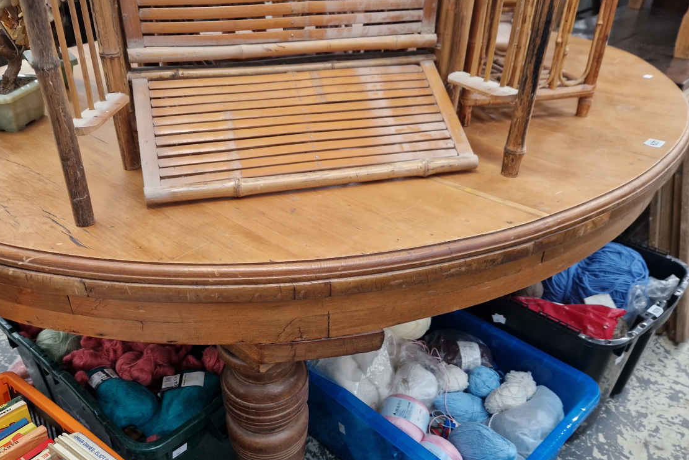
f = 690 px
Input: How long does the bamboo slatted tray at (x=294, y=131) measure from end to end?
Output: 0.40 m or so.
Input: Give an estimate of the distance between the red plastic bag at (x=579, y=315) and the yarn ball at (x=599, y=276).
Output: Approximately 0.15 m.
